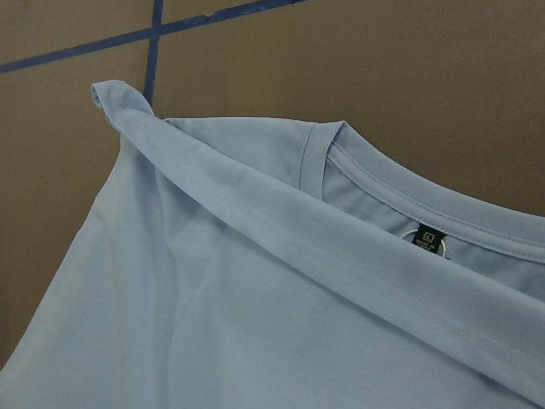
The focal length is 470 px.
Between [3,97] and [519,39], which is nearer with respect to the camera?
[519,39]

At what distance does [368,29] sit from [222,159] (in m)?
0.132

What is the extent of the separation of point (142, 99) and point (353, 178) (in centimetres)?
18.9

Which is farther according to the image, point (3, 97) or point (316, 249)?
point (3, 97)

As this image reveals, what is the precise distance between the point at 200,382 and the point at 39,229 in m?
0.197

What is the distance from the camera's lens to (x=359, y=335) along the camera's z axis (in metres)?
0.266

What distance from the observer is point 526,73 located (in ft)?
0.879

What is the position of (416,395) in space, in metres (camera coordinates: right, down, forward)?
(0.077, 0.102, 0.248)

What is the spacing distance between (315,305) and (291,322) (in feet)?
0.061

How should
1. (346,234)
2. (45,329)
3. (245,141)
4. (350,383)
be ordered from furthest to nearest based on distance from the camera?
(45,329) > (245,141) > (346,234) > (350,383)

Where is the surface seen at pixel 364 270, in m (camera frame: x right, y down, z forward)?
(0.054, 0.039, 0.273)

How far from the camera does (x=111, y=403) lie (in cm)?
32.0

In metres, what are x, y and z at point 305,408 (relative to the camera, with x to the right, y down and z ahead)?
(0.019, 0.118, 0.268)

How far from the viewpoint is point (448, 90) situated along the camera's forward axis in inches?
11.14

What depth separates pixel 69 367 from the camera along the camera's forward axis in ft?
1.121

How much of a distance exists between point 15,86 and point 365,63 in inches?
13.32

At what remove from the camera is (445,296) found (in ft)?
0.826

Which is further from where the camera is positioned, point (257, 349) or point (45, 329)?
point (45, 329)

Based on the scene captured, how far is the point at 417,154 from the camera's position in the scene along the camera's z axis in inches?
11.06

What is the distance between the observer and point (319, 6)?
0.334 m

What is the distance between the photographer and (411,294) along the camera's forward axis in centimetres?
25.9

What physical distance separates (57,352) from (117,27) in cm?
27.5

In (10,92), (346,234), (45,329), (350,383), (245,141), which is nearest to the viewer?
(350,383)
